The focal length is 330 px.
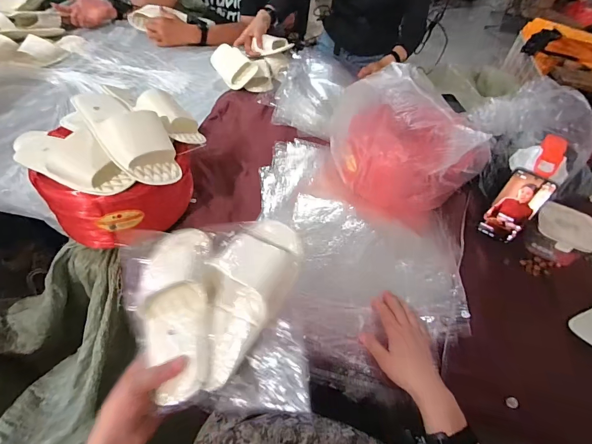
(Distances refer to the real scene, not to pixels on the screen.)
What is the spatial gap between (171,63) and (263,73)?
329mm

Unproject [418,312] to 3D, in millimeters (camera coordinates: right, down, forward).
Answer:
(213, 156, 574)

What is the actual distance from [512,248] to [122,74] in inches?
46.63

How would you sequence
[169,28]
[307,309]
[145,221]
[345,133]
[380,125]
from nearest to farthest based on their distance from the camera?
1. [307,309]
2. [145,221]
3. [380,125]
4. [345,133]
5. [169,28]

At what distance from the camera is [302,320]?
54.2 cm

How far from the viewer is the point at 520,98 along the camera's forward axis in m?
0.817

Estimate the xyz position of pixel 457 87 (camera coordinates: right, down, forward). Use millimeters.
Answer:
(619, -516, 1264)

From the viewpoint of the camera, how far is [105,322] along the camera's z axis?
1.913ft

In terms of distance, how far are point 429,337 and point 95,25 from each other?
4.976 feet

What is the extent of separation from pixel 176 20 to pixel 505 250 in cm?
130.5

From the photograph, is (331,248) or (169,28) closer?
(331,248)

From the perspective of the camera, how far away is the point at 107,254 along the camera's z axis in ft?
2.031

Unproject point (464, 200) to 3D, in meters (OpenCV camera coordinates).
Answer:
(0.402, -0.051, 0.788)

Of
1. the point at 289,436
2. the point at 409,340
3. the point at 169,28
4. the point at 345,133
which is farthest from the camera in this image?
the point at 169,28

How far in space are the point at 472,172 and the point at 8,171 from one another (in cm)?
102.7

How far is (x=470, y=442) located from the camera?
0.426 meters

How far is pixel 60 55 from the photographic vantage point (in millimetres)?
1064

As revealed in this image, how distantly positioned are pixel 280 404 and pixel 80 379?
0.414m

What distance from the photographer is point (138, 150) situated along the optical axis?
546 mm

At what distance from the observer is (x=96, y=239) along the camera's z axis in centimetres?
63.3

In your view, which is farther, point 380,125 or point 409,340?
point 380,125

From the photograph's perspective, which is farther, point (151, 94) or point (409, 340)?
point (151, 94)

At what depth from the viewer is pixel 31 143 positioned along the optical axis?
613 mm
